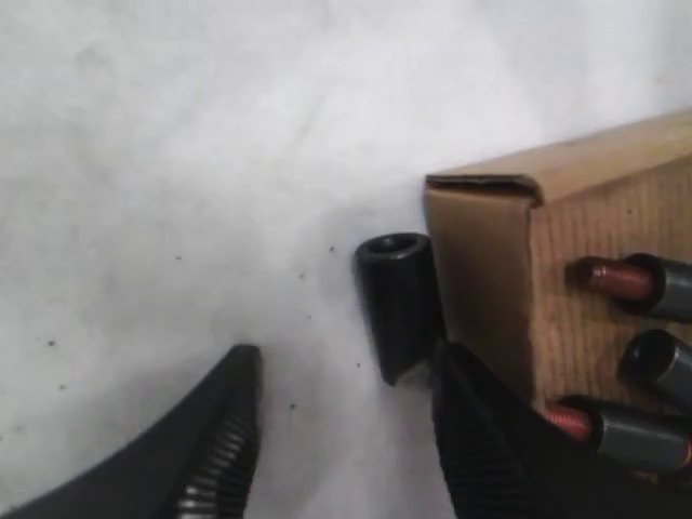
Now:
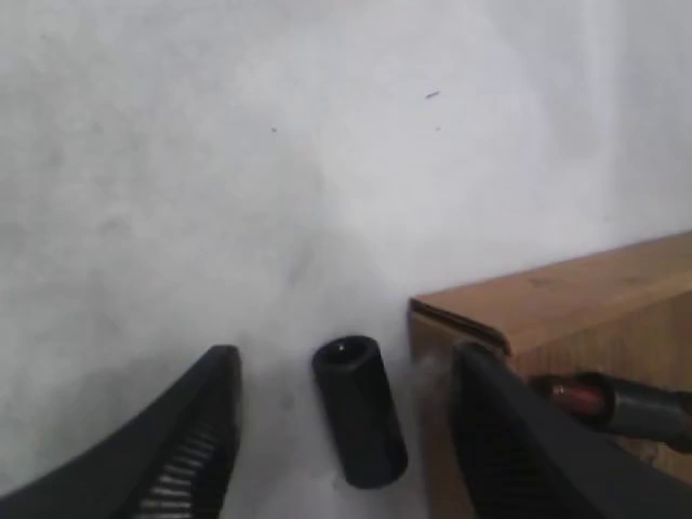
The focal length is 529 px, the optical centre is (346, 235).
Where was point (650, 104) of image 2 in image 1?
out of view
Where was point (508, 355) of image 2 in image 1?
moved
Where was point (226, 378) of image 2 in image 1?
on the gripper
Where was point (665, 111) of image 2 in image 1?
out of view
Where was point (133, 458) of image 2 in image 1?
on the gripper
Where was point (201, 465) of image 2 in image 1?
on the gripper
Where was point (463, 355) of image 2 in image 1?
on the gripper
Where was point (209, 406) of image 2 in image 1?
on the gripper
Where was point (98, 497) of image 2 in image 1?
on the gripper
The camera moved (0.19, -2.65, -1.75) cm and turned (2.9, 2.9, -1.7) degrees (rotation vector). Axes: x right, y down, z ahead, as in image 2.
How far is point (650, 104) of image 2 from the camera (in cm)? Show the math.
Match in image 1: out of view, so can't triangulate
Depth ≈ 19.5 cm
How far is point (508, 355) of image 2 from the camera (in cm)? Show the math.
Match in image 1: it moved, so can't triangulate
Depth ≈ 11.3 cm
